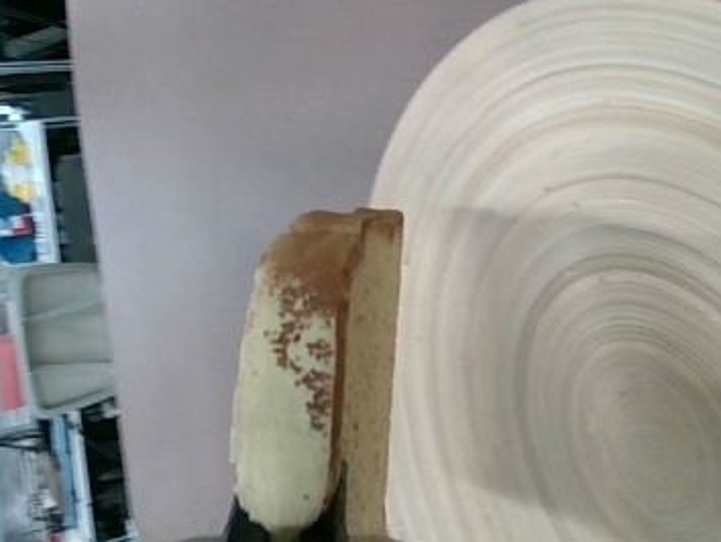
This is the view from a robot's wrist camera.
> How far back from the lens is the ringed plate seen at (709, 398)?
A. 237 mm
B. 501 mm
A
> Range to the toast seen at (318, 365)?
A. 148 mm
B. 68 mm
A
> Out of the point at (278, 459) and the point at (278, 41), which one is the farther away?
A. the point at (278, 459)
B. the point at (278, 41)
B
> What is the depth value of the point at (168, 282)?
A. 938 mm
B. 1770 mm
A
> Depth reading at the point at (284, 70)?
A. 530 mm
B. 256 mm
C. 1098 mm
A
